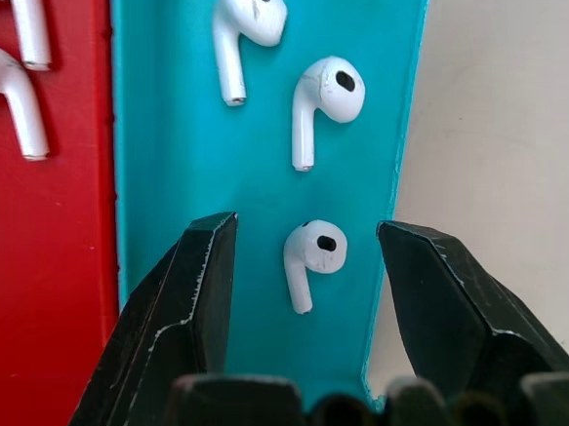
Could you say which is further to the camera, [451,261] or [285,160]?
[285,160]

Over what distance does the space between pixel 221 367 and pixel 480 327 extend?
48 millimetres

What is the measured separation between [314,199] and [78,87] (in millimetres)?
72

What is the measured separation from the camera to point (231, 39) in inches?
3.96

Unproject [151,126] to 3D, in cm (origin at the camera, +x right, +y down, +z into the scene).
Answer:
(-3.6, -2.4, 10.3)

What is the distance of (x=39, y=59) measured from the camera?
94 mm

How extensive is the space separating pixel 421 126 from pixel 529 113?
0.037m

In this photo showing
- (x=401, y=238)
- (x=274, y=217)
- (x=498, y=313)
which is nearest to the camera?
(x=498, y=313)

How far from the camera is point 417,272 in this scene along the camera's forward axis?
0.270 feet

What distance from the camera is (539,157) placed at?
0.413 ft

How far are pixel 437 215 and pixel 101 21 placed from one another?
11.1 centimetres

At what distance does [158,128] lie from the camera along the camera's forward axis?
105 millimetres

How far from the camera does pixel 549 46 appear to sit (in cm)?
11.6

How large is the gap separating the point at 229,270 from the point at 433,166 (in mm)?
71

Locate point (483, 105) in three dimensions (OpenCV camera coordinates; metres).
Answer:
(0.062, -0.033, 0.118)

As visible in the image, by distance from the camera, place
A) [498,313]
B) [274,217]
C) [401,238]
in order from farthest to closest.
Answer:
[274,217] → [401,238] → [498,313]

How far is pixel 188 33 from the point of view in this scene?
10.2 cm

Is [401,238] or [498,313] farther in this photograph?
[401,238]

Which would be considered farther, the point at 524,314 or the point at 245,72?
the point at 245,72

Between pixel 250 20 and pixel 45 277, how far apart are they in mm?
93

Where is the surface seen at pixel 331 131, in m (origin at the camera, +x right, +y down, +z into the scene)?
(0.014, -0.024, 0.113)

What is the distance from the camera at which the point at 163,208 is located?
109 millimetres

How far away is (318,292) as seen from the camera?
0.410 feet
